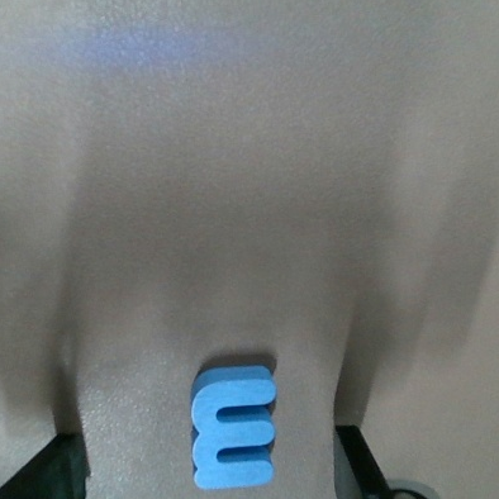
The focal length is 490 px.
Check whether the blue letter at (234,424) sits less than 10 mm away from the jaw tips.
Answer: No.
